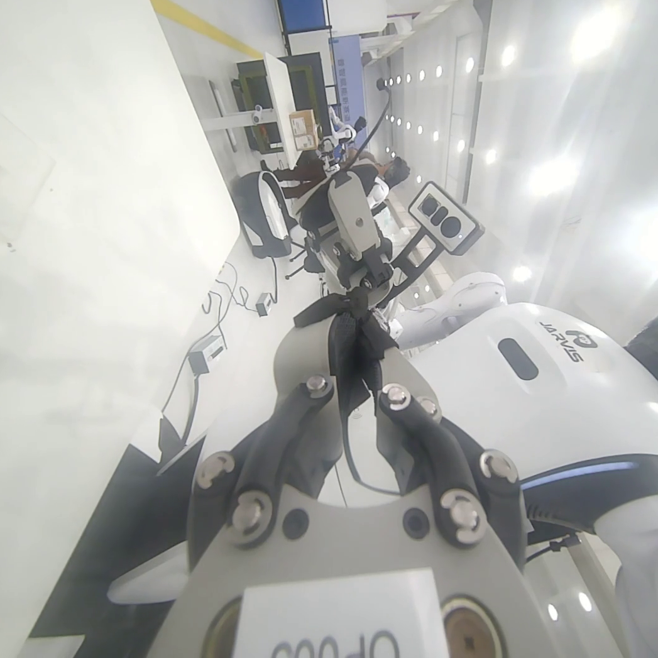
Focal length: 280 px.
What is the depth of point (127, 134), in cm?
39.4
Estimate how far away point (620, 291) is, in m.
3.523
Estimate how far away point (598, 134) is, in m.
3.480
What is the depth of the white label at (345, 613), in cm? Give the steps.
Physical size ≈ 3.4 cm
Edge pixels: (241, 613), (440, 613)
Size in pixels = 440 - 241 = 199 px
Distance = focal length * physical size / size in pixels = 280 * 3.4 / 199 = 4.8 cm
